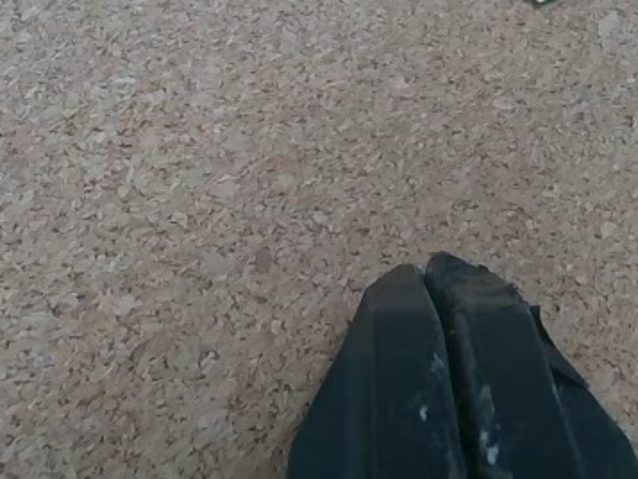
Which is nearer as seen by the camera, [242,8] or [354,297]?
[354,297]

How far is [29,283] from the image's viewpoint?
0.348 feet

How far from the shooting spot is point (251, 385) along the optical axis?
9.7cm

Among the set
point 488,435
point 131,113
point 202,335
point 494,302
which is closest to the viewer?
point 488,435

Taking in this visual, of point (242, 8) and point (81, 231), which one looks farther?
point (242, 8)

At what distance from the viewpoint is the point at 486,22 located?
0.136 m

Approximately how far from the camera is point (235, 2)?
0.455ft

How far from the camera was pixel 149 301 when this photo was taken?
0.342 ft

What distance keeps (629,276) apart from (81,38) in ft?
0.346

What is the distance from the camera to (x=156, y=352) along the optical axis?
0.100 m

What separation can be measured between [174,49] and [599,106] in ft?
0.259

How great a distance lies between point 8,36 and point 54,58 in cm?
1.1

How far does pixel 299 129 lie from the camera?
0.399 feet

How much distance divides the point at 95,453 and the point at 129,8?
0.280 feet

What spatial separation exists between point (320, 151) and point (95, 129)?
0.038 m

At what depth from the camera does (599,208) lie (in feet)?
0.369

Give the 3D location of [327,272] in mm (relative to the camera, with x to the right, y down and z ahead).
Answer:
(1, 5, 107)

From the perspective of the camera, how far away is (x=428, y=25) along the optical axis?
13.5 centimetres

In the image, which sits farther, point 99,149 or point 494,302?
point 99,149

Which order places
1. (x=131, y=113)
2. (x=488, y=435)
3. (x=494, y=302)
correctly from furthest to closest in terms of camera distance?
(x=131, y=113) > (x=494, y=302) > (x=488, y=435)

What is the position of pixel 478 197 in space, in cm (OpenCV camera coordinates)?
(2.6, -0.7, 11.4)

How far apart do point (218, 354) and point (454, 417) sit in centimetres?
4.6

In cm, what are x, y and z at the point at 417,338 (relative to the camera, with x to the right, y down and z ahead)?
(1.0, 1.0, 7.3)
